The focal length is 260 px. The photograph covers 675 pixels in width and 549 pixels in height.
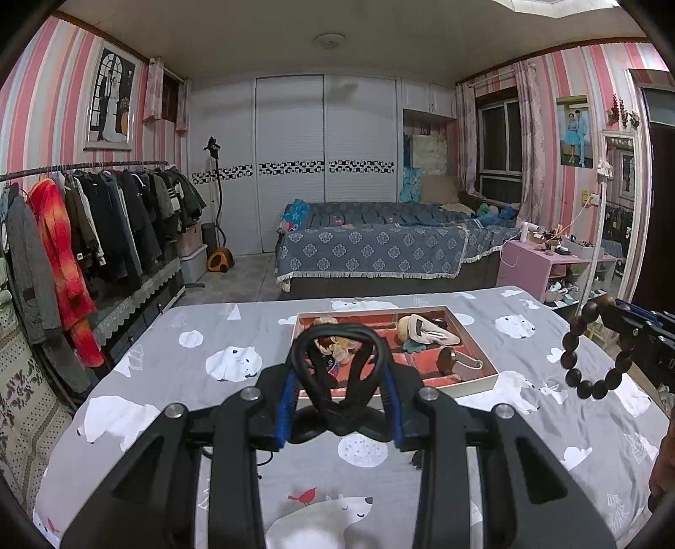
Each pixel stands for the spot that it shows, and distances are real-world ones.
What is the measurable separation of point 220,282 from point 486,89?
13.344ft

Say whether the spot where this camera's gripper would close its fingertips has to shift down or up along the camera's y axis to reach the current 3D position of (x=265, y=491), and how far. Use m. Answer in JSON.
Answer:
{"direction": "down", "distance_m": 0.207}

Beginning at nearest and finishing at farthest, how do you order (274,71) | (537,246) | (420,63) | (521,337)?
(521,337) < (537,246) < (420,63) < (274,71)

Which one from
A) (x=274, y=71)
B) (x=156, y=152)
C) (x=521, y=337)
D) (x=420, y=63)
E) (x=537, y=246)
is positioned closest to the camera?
(x=521, y=337)

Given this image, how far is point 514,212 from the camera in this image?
2350 mm

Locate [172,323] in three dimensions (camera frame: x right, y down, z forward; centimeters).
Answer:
(-39.7, 11.0, 52.7)

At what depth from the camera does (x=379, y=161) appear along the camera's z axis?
3.309 m

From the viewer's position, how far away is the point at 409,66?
2.566 metres

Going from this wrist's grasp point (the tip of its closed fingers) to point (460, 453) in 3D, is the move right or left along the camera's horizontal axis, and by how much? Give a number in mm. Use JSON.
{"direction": "right", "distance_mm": 32}

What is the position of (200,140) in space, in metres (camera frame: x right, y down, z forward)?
(-1.901, -1.886, 2.856)

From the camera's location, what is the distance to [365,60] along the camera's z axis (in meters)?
2.502

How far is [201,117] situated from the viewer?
8.937 ft

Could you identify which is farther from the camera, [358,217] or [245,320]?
[358,217]

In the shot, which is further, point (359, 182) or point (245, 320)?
point (359, 182)

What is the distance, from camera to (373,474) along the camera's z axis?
236 millimetres

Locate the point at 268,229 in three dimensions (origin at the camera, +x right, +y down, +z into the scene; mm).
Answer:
(-956, -662, 3449)

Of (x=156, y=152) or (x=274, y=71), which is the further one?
(x=274, y=71)

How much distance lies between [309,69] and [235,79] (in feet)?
3.364

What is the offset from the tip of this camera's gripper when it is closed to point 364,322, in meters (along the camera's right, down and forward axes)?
(0.056, 0.063, 0.420)

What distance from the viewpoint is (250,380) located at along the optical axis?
389mm

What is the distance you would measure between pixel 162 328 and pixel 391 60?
3.682 meters

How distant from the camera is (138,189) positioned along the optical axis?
1361 millimetres

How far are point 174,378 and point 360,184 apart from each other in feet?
11.232

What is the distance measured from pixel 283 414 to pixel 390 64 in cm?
388.5

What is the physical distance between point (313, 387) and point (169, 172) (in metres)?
2.623

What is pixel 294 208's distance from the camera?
2.862 metres

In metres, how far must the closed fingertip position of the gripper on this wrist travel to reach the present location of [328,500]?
0.221
